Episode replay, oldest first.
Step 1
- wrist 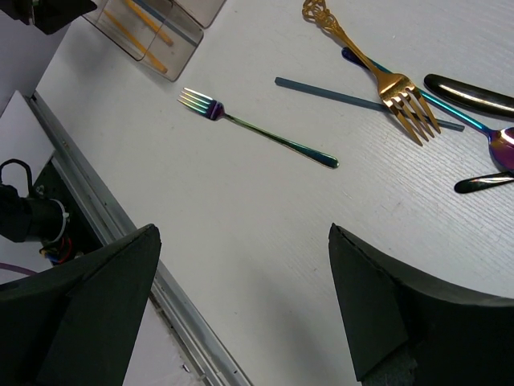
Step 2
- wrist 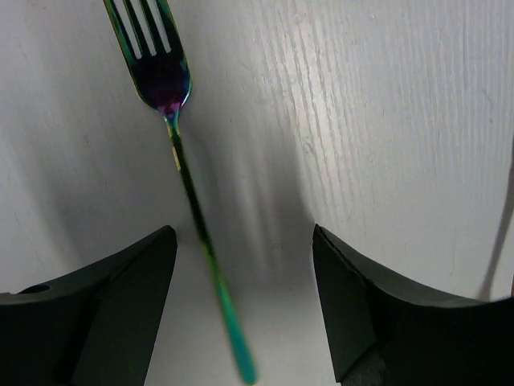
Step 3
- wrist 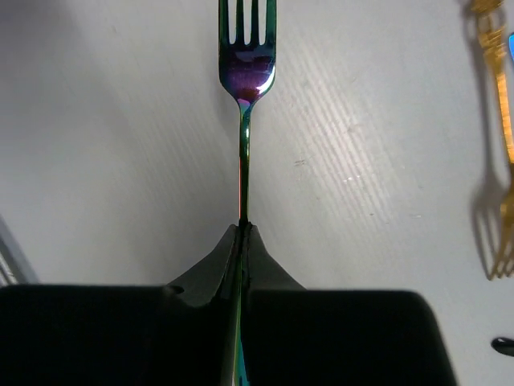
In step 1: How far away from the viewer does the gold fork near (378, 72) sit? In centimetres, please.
Maybe 28.4 centimeters.
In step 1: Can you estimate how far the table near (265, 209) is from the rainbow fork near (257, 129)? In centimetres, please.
Straight line: 9.0 centimeters.
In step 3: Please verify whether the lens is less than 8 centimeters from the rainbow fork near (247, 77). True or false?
False
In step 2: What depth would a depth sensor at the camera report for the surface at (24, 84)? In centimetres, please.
That's 12.7 centimeters.
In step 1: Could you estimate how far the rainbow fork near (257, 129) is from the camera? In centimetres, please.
Depth: 35.0 centimeters.
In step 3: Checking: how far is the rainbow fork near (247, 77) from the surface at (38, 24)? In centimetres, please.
I'd say 16.2 centimeters.
